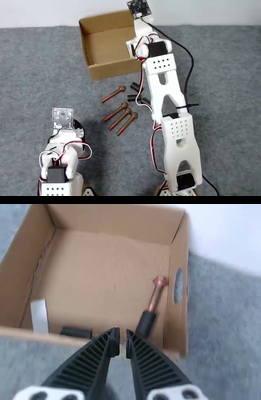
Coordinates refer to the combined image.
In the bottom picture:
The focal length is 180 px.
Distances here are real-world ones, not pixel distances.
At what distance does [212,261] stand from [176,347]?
0.171 m

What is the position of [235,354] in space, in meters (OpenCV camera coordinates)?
(0.133, 0.069, 0.244)

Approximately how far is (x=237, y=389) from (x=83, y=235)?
298mm

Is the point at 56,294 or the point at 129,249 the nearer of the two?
the point at 56,294

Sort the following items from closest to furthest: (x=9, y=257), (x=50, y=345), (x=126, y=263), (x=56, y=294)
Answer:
(x=9, y=257)
(x=50, y=345)
(x=56, y=294)
(x=126, y=263)

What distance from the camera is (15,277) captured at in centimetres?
20.8

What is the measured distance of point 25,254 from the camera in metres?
0.220

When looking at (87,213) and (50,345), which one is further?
(87,213)

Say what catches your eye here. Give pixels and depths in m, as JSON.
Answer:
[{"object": "white strip", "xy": [39, 315], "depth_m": 0.233}]

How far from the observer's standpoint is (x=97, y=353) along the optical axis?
4.10 inches

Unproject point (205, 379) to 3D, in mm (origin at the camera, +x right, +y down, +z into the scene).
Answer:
(88, 96, 230)

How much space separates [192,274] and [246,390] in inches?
6.68

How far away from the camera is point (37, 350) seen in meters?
0.221

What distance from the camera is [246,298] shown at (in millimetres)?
275

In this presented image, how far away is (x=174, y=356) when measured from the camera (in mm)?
167

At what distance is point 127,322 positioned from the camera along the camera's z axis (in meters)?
0.242

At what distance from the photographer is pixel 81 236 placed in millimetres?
280

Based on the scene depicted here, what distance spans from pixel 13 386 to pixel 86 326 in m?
0.103
